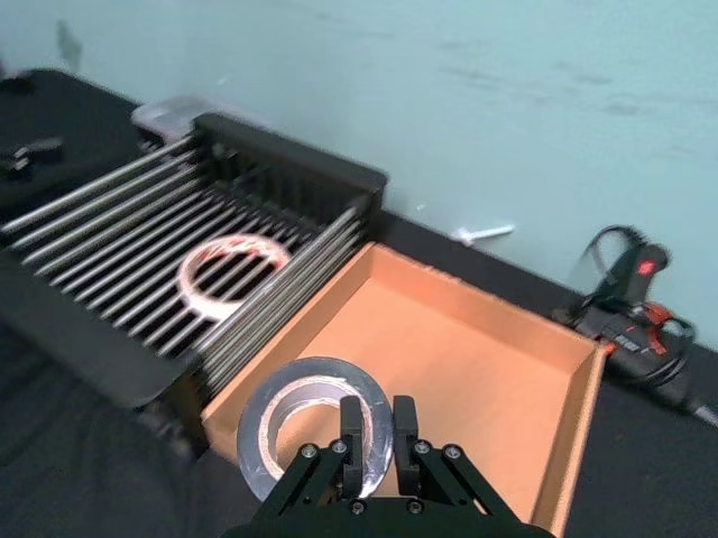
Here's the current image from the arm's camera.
Give the depth of the silver tape at (318,425) relative to the camera. Answer: The silver tape at (318,425) has a depth from the camera of 30.2 centimeters.
Is the distance from the camera to point (319,470) greater than the distance to the brown box at (449,336)? Yes or no? Answer: no
Estimate the camera's range to point (44,300). Answer: The distance from the camera to point (44,300) is 25.5 centimeters.
